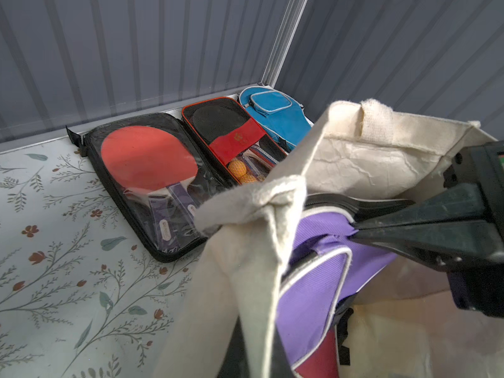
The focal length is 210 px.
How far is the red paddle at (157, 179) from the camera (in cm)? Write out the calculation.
True size ≈ 13.4 cm
Opposite edges: (130, 198), (193, 156)
Apparent size = √((193 − 130)² + (198 − 156)²) = 76 px
Depth = focal length × true size / apparent size = 210 × 13.4 / 76 = 37.0 cm
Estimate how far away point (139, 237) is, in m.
0.316
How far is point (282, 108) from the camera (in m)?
0.609
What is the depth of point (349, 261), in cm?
15.6
